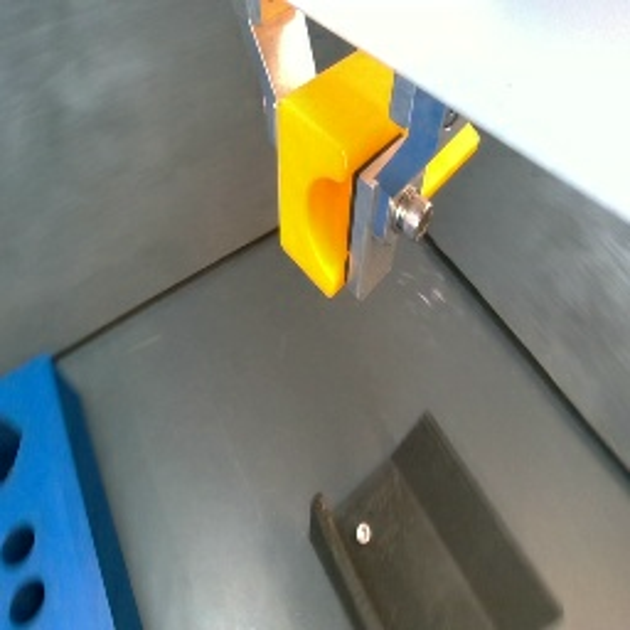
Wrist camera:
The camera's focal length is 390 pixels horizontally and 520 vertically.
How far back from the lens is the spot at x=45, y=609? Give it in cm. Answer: ~21.2 centimetres
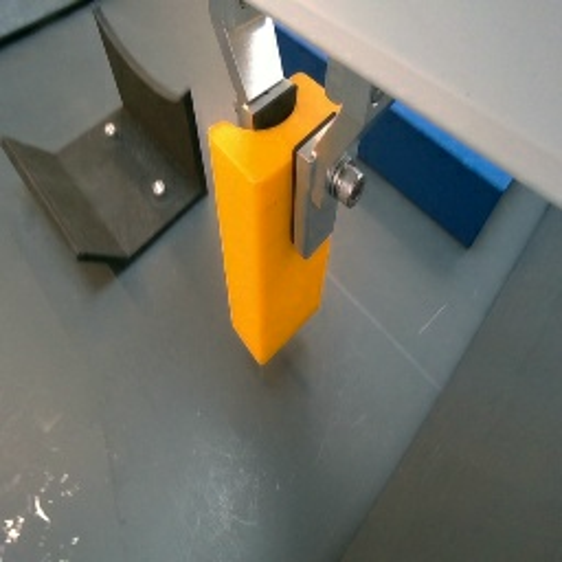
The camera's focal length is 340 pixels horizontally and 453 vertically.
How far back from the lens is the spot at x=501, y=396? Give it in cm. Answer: ~18.6 centimetres
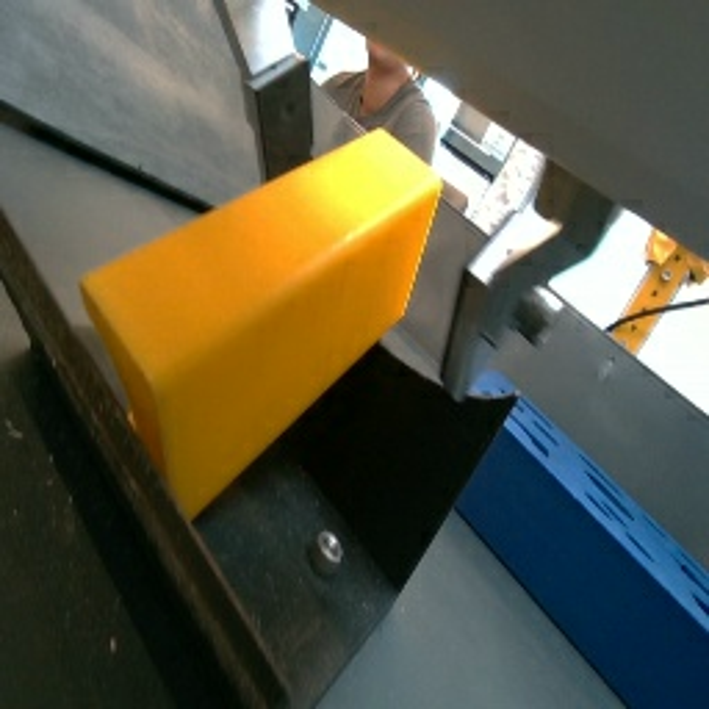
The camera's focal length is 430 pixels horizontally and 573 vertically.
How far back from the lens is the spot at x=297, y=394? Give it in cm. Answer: ~12.7 centimetres
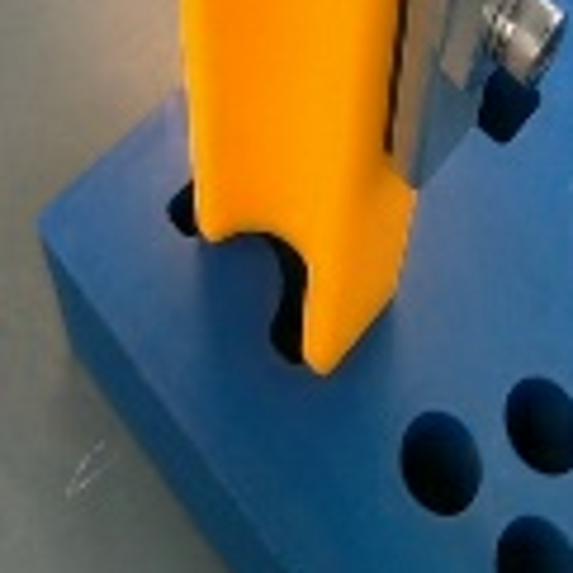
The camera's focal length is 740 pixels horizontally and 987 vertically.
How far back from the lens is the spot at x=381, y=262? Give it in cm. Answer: ~16.6 centimetres
